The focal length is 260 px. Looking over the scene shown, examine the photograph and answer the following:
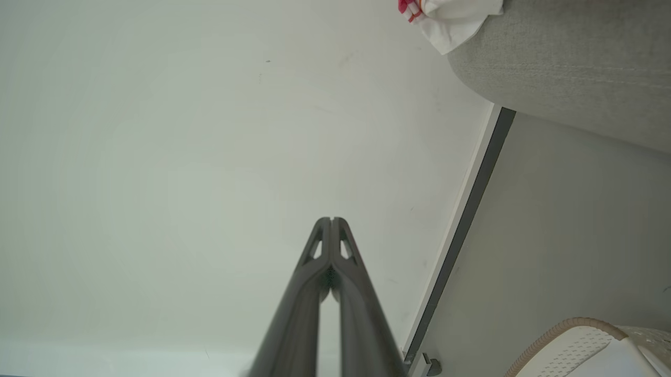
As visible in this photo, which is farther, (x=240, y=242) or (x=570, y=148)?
(x=240, y=242)

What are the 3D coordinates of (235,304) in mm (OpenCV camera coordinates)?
(-334, 324, 868)

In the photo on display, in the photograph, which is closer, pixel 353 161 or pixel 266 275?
pixel 353 161

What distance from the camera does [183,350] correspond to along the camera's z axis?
3.164 ft

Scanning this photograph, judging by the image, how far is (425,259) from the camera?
32.18 inches

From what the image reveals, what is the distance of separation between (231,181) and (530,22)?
2.088 ft

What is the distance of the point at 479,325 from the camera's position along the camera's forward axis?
72.0cm

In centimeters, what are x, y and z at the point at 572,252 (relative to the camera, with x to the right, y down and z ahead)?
(46.2, 8.2, 47.4)

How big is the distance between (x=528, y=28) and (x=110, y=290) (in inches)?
45.29

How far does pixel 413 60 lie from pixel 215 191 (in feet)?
1.888

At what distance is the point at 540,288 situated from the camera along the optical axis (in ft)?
1.769

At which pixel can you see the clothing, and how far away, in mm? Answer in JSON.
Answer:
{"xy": [451, 18], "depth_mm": 240}

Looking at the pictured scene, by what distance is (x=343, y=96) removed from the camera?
57.9 centimetres

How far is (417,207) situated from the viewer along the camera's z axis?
0.725 meters

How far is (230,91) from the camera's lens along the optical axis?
562 millimetres

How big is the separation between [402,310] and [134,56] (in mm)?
1040

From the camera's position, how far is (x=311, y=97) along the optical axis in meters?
0.577
